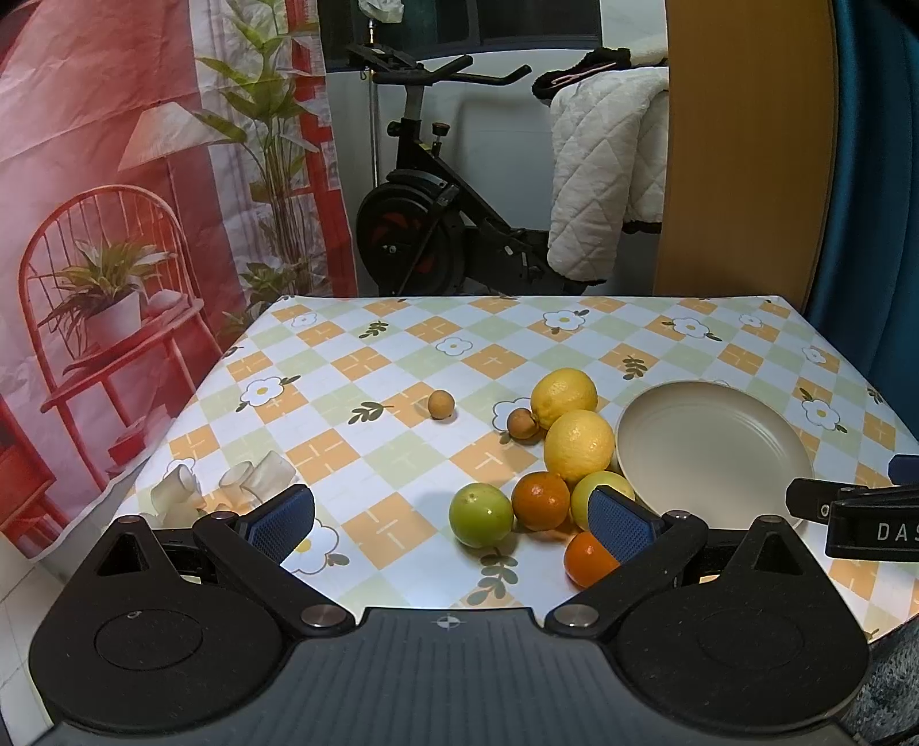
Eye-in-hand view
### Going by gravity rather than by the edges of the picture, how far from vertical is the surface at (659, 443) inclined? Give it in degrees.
86°

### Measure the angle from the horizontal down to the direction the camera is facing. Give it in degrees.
36°

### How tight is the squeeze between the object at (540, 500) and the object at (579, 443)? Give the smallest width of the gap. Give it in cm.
1.0 cm

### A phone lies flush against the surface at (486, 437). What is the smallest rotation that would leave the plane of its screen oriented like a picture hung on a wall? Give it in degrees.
90°

